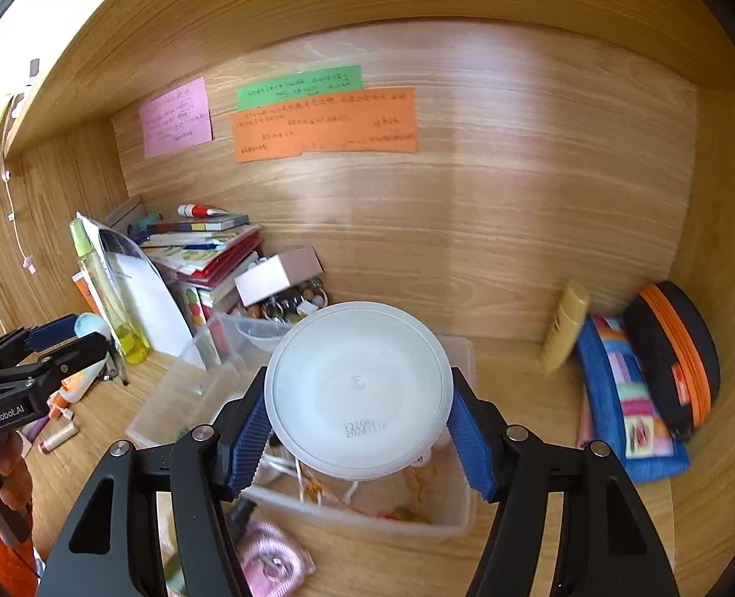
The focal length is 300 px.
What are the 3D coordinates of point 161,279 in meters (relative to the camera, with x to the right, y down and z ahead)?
(-0.206, -0.019, 0.254)

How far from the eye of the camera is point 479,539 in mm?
165

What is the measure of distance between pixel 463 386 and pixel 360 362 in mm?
36

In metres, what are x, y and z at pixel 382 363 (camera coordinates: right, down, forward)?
(0.005, 0.022, 0.099)

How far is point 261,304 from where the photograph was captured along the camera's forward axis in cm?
31.9

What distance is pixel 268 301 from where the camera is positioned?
319 millimetres

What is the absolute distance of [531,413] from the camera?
0.834ft

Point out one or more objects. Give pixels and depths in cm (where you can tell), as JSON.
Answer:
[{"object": "yellow tube", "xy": [564, 325], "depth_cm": 25.7}, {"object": "round white plastic jar", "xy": [359, 389], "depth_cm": 9.5}, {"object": "clear plastic bin", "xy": [362, 517]}]

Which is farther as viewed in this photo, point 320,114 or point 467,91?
point 320,114

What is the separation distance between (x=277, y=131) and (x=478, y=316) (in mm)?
304

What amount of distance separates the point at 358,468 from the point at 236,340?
0.271m

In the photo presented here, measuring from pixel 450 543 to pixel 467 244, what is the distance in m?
0.274

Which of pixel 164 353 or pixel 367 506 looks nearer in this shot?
pixel 367 506

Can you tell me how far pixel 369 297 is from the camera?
364mm

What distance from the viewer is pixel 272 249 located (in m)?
0.366

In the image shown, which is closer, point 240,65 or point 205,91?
point 240,65

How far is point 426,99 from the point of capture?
22.6 cm

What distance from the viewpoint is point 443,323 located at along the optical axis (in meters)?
0.355
